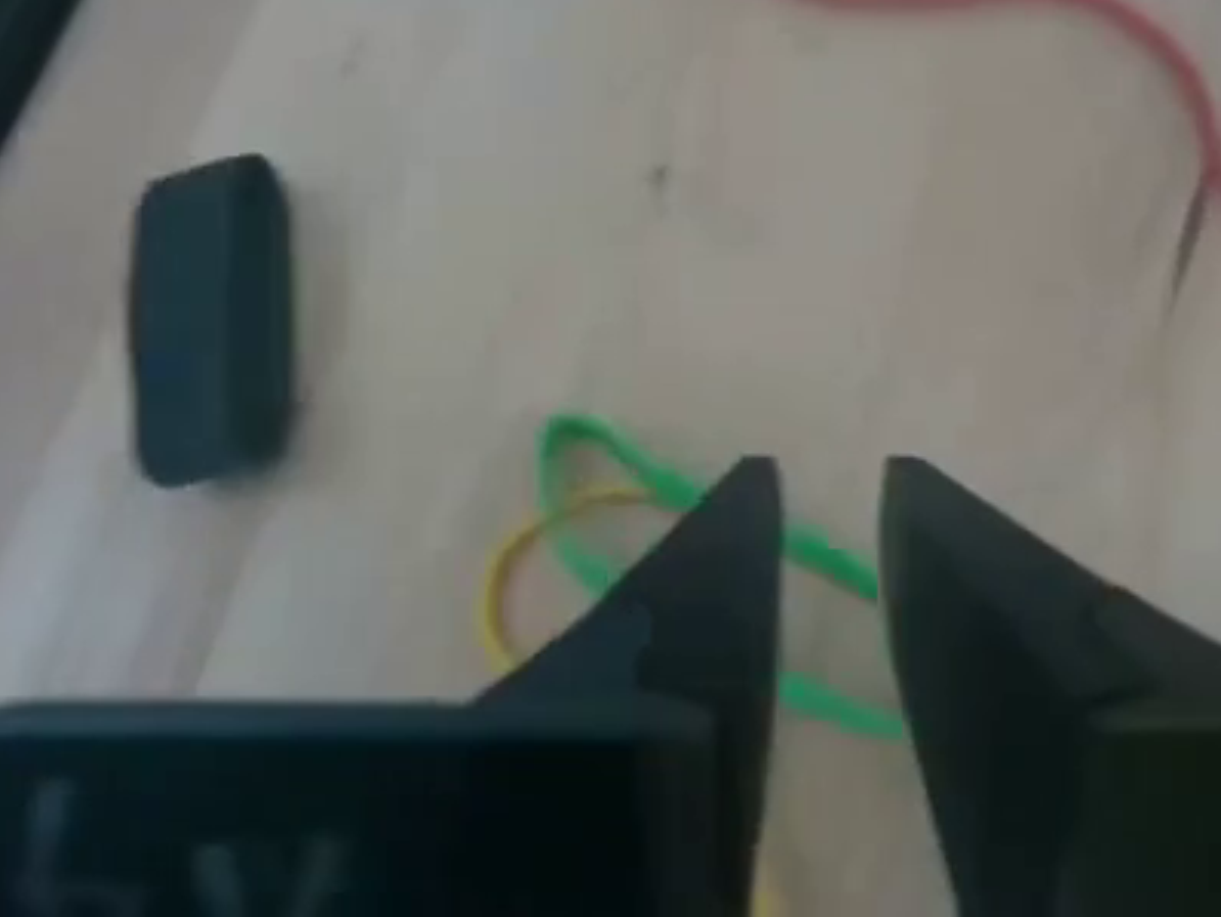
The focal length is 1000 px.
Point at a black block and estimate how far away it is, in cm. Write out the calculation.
Location: (210, 317)
Opposite edges: (207, 164), (214, 480)
Apparent size = √((214 - 207)² + (480 - 164)²) = 316 px
Actual size ≈ 5.4 cm
Distance from the camera = focal length · actual size / apparent size = 1000 · 5.4 / 316 = 17.1 cm
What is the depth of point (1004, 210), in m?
0.162
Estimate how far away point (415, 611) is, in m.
0.157
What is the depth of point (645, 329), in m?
0.166
